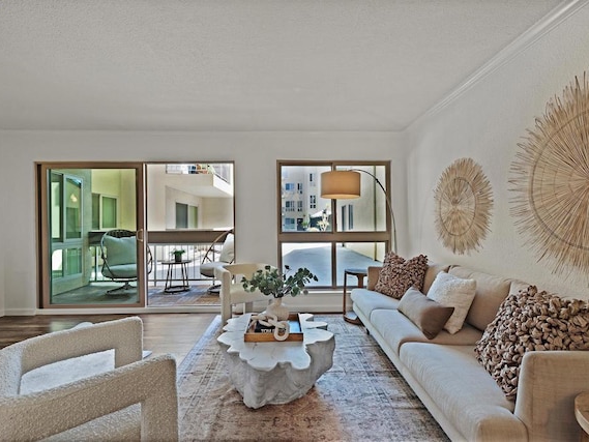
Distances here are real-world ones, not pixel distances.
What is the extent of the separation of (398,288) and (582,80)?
2270 millimetres

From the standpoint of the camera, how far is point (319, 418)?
2081 mm

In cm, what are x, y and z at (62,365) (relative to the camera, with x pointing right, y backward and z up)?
(-189, -265, -118)

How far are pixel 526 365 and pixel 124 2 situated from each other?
2837 mm

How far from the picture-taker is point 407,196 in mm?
4782

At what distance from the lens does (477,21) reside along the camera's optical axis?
7.12 ft

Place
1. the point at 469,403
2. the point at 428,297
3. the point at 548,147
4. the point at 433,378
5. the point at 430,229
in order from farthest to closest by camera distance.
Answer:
the point at 430,229
the point at 428,297
the point at 548,147
the point at 433,378
the point at 469,403

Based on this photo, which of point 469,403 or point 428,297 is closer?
point 469,403

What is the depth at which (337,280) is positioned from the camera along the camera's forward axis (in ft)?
16.0

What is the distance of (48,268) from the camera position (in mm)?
4662

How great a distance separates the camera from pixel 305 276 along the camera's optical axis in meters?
2.80

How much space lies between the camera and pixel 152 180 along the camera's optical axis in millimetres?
7776

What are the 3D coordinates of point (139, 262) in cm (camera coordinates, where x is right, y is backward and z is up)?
(-227, -475, -60)

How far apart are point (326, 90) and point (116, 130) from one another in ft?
10.3

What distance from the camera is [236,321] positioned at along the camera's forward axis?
9.31ft

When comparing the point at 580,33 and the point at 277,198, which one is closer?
the point at 580,33

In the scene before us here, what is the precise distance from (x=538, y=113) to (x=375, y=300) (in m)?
2.08

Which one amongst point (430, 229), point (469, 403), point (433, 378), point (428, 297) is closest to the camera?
point (469, 403)

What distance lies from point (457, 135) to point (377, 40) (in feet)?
5.07

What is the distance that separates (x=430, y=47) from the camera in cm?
247

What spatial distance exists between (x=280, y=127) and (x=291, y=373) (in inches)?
132

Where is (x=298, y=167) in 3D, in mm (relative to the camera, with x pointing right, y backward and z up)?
(60, -4821, 797)

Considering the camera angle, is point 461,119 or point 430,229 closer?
point 461,119
